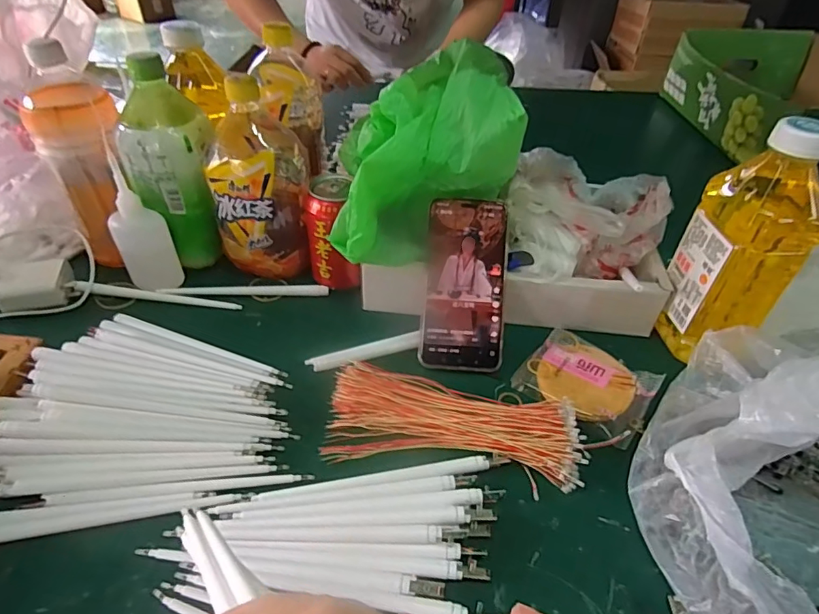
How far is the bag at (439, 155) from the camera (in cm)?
44.4
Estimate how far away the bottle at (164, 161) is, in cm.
50.4
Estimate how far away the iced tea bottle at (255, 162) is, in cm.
51.7
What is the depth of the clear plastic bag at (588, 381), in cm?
45.0
